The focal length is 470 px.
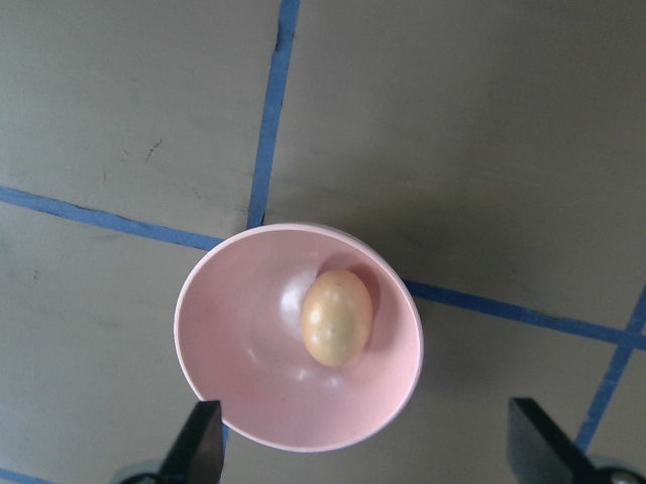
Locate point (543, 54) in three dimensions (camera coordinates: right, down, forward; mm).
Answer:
(114, -98, 245)

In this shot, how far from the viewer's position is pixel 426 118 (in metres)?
0.261

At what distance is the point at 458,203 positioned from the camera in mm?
273

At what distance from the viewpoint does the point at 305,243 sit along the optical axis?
0.260 m

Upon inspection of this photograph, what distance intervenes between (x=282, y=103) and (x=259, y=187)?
0.051 m

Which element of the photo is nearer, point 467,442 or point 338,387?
point 338,387

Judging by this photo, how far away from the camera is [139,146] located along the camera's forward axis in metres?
0.285

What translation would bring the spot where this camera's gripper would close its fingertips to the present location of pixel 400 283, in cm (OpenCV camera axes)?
(2.4, -3.7, 7.1)

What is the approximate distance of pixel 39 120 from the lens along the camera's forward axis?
287 millimetres

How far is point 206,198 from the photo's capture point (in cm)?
28.9

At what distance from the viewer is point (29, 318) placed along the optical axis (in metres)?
0.331

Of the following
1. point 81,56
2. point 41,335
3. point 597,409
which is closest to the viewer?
point 81,56

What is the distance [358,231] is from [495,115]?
0.101 meters

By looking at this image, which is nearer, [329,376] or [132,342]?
[329,376]

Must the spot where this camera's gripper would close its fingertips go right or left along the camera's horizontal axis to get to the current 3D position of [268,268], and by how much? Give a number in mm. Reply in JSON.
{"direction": "left", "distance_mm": 47}

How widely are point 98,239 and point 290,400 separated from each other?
16.3cm

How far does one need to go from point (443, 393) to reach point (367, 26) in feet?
0.761

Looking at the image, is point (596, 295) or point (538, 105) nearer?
point (538, 105)

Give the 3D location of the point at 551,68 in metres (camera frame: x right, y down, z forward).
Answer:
(0.119, -0.092, 0.247)

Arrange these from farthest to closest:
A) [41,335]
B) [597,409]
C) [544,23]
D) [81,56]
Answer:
[41,335] → [597,409] → [81,56] → [544,23]

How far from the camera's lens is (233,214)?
0.951ft

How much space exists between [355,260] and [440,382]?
0.359 ft

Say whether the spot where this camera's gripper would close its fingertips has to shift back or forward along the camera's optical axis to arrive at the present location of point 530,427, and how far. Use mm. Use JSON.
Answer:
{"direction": "back", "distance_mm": 31}

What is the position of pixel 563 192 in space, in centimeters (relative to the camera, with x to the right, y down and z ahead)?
(13.4, -2.8, 26.4)

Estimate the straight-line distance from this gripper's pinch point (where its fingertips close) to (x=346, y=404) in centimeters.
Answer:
12.4

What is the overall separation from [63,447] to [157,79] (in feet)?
0.954

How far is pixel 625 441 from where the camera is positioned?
30.5 centimetres
